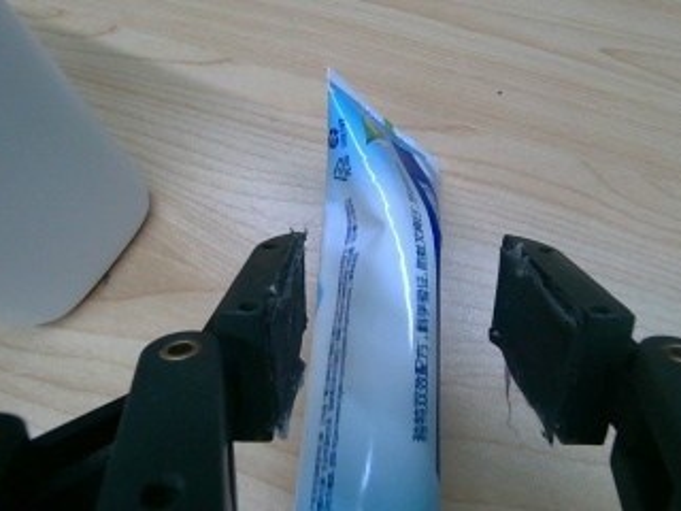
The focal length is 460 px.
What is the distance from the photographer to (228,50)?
0.215 m

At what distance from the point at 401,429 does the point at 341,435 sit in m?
0.014

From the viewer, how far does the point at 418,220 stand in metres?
0.123

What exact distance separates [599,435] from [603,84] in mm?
167

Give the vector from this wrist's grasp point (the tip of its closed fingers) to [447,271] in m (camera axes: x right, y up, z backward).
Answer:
(0.023, 0.003, -0.049)

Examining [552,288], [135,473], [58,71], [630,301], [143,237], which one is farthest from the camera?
[143,237]

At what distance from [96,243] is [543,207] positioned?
0.158 metres

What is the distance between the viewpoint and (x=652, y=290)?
151 mm

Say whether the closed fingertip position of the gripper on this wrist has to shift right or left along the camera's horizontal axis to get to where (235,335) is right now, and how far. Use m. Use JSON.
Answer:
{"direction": "left", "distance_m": 0.031}

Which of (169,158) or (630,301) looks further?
(169,158)

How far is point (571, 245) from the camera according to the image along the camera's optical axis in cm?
16.0

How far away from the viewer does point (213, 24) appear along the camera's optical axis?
0.731 feet

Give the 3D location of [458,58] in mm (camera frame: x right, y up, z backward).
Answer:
(52, 87, -201)

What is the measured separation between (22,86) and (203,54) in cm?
11.3

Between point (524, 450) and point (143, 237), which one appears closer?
point (524, 450)

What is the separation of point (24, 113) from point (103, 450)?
93 mm

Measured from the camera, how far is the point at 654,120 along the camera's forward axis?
17.9 centimetres

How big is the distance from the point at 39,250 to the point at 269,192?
7.7 cm

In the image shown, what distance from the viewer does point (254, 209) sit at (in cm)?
17.8

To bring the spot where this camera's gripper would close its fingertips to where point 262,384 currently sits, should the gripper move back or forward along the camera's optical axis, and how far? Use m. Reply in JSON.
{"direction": "back", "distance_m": 0.034}

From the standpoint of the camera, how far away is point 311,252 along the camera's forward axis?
169 millimetres

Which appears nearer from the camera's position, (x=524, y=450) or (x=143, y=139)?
(x=524, y=450)

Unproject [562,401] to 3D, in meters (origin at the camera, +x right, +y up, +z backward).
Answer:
(0.037, -0.025, -0.076)

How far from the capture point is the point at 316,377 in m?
0.122

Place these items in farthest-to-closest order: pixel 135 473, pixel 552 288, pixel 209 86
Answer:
pixel 209 86 > pixel 552 288 > pixel 135 473

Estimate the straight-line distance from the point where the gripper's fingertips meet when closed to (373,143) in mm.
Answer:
46

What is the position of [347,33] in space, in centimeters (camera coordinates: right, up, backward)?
(0.4, 10.3, -21.3)
